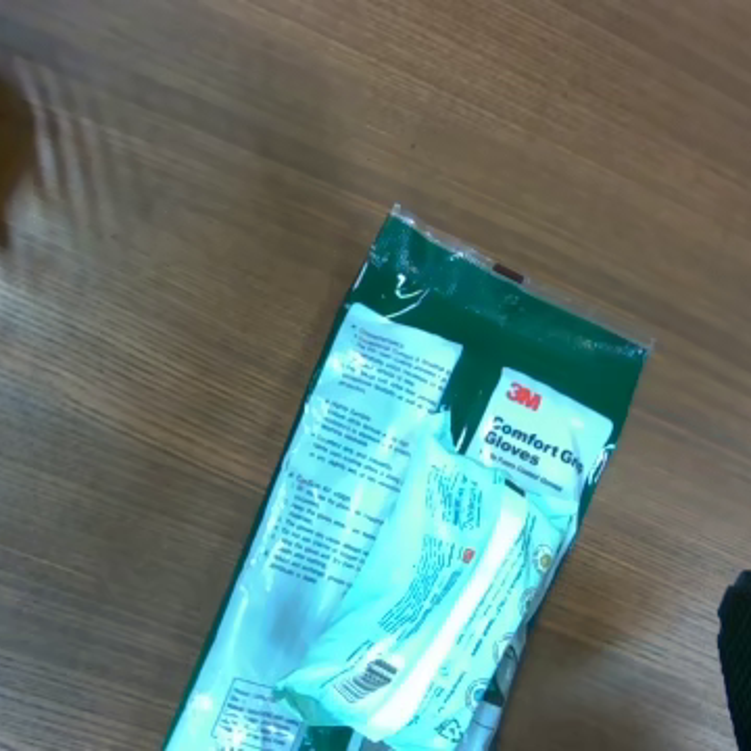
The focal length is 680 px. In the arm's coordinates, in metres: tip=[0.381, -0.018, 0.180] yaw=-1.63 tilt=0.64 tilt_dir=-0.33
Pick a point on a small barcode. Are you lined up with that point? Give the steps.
Small barcode: at (374, 679)
Spot straight below the gripper: (276, 529)
Error right in the image ~ 0.034 m
Error up in the image ~ -0.050 m
Image right, in the arm's axes = (cos(yaw), sin(yaw)) = (cos(-1.63), sin(-1.63)) = (-0.059, -0.998)
Image up, in the arm's axes = (-sin(yaw), cos(yaw)) = (0.998, -0.059)
Move = error right * image right + error up * image up = 0.034 * (-0.059, -0.998) + (-0.050) * (0.998, -0.059) = (-0.052, -0.031) m
Goal = tip + move = (0.381, -0.018) + (-0.052, -0.031) = (0.329, -0.049) m
Distance to move = sqrt((-0.052)**2 + (-0.031)**2) = 0.061 m
Lined up (within 0.02 m)? 0.061 >= 0.02, so no
